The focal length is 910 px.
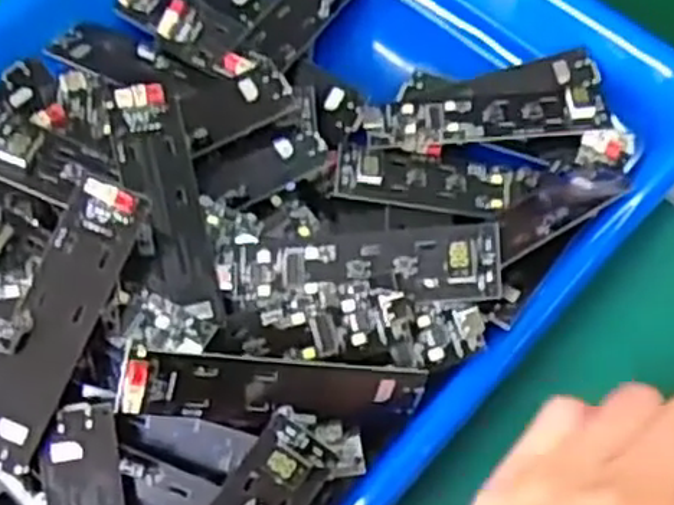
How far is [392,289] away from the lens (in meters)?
0.280

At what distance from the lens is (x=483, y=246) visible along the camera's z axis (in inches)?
10.93

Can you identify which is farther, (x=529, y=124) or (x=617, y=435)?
(x=529, y=124)

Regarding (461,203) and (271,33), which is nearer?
(461,203)

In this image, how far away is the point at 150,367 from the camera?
25.6 centimetres

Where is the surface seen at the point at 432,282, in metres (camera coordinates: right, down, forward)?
(0.030, 0.009, 0.281)

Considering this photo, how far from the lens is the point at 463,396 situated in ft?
0.952

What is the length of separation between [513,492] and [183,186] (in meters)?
0.144

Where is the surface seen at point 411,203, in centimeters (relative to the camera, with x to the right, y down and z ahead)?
(2.7, -1.8, 33.2)

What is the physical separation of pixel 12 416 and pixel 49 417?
11 mm

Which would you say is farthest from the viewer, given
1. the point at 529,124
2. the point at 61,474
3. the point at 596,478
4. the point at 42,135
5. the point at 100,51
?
the point at 100,51

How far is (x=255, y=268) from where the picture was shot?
29.6 centimetres

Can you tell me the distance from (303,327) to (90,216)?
7.2 cm

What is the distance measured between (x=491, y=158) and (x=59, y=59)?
173 mm

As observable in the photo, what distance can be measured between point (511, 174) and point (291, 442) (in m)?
0.137

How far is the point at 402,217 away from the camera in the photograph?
32.9cm

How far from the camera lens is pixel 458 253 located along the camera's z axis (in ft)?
0.897

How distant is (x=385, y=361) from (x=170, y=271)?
7.4cm

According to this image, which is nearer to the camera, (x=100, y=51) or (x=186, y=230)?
(x=186, y=230)

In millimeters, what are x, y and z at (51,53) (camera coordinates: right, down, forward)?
(-112, -78, 372)

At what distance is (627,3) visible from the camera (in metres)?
1.137

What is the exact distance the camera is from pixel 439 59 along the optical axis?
390mm

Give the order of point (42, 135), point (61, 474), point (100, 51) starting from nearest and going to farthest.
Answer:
point (61, 474) < point (42, 135) < point (100, 51)
